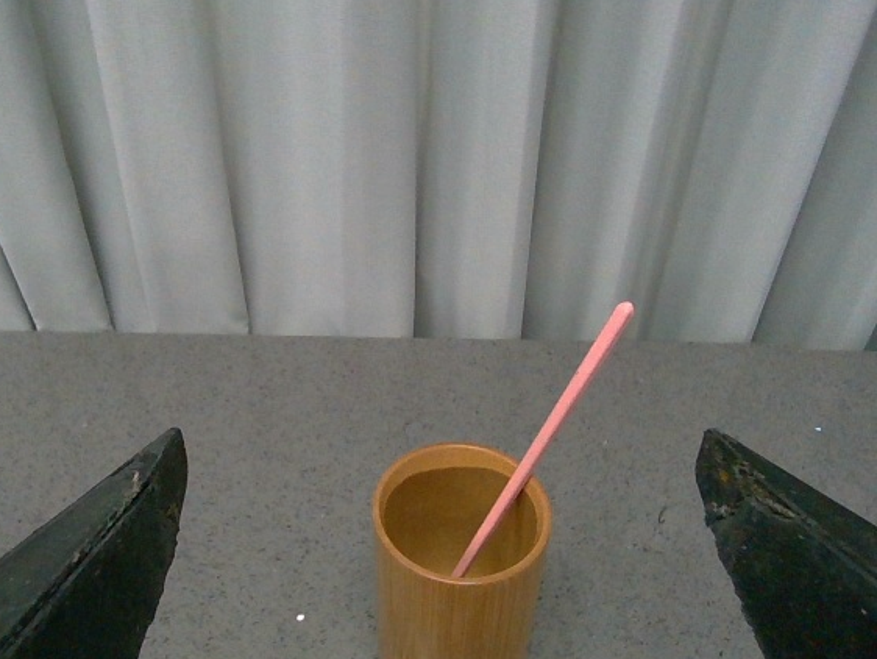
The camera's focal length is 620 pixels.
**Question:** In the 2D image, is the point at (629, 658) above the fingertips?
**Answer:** no

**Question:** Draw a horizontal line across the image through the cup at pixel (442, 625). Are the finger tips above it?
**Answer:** yes

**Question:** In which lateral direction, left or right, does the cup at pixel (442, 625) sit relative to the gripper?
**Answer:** right

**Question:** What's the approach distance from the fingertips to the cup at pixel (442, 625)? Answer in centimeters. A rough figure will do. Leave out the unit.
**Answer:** 9

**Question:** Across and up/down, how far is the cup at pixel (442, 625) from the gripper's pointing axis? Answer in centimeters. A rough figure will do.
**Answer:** right: 2 / down: 19

